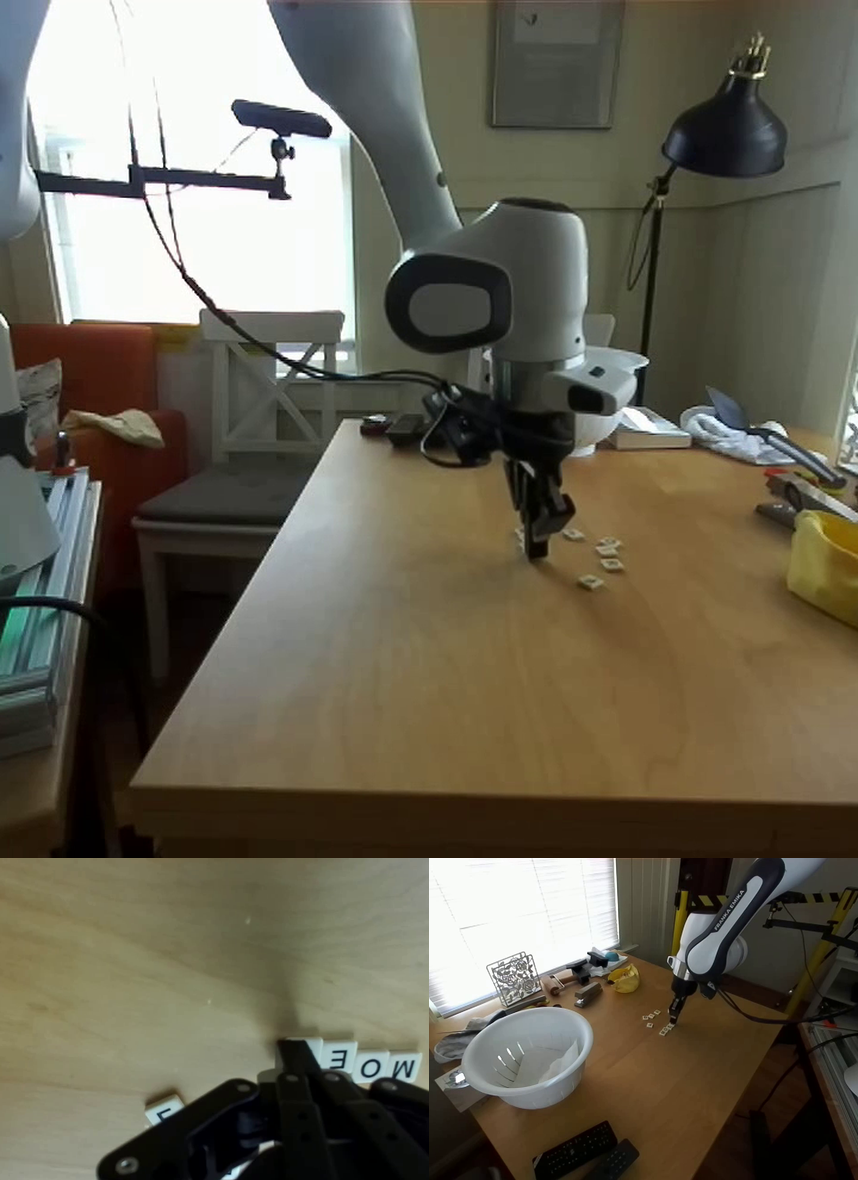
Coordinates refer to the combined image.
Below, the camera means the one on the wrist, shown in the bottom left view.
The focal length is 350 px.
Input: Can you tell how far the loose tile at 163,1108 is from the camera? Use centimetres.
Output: 17.8 centimetres
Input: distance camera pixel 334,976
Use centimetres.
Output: 15.9 centimetres
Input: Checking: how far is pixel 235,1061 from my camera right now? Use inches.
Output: 6.9 inches
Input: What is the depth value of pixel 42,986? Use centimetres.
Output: 15.1 centimetres
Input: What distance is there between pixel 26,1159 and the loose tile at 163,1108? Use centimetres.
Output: 8.2 centimetres
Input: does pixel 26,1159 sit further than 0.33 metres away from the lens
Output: No
